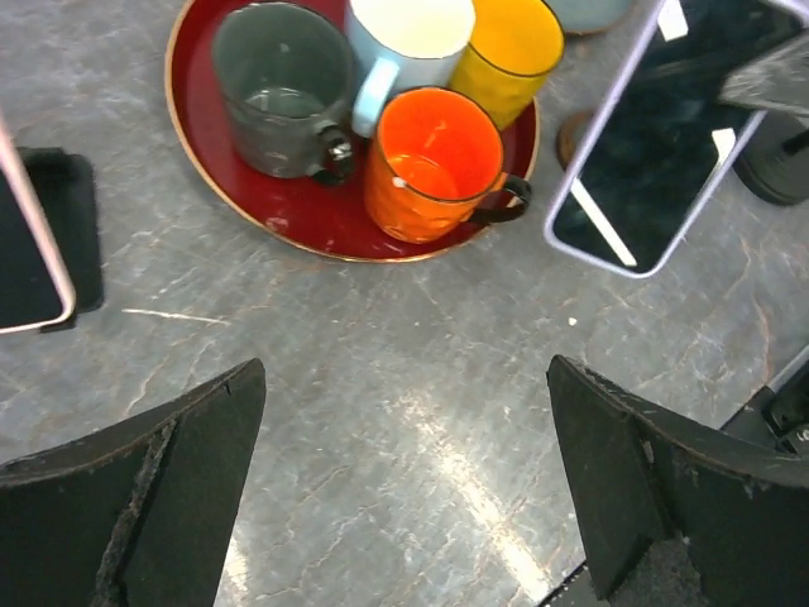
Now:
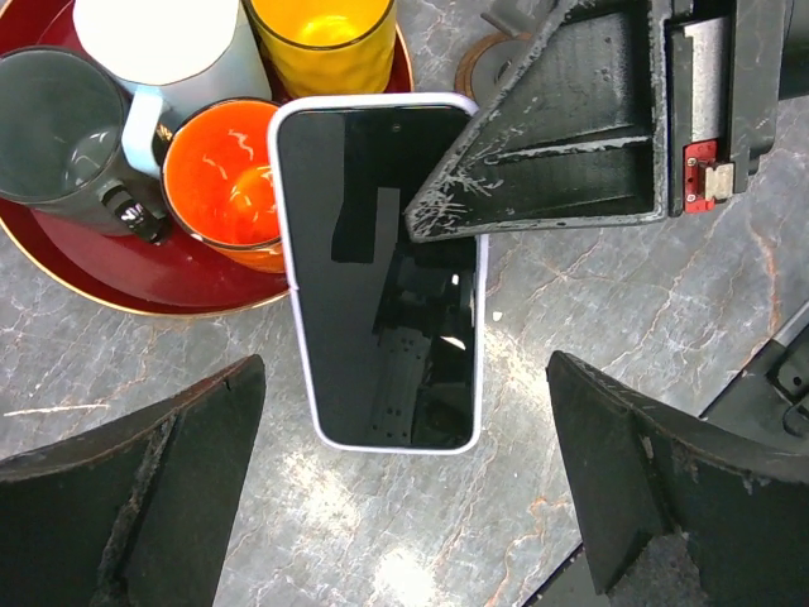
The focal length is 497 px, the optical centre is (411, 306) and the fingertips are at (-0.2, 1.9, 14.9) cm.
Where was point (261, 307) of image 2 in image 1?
[383, 269]
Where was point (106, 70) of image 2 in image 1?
[354, 38]
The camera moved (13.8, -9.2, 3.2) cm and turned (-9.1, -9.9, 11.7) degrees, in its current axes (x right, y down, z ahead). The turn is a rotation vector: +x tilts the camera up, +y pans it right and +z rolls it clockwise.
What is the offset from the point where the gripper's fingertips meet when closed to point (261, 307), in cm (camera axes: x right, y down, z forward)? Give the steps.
Match in image 1: (383, 269)
Lens distortion: small
Without the rotation = (383, 269) rotated by (9.1, 9.9, -11.7) degrees = (454, 186)
Shift in x = 454 - 261 = 193 px
Pixels from centre = 454 - 411 = 43 px
Depth = (focal length · move right - pixels from centre · move ahead) / shift = (497 · 13.8 - 43 · 3.2) / 193 = (6858.6 - 137.6) / 193 = 6721 / 193 = 34.8 cm
Right of the camera = (x - centre x) · depth / focal length = (261 - 411) · 34.8 / 497 = -10.5 cm
Down from the camera = (y - centre y) · depth / focal length = (307 - 306) · 34.8 / 497 = 0.1 cm
Offset = (right, down, depth) - fingertips = (-10.5, 0.1, 34.8) - (-0.2, 1.9, 14.9) = (-10.3, -1.8, 19.9) cm
If I closed now, would that point be between the fingertips? no
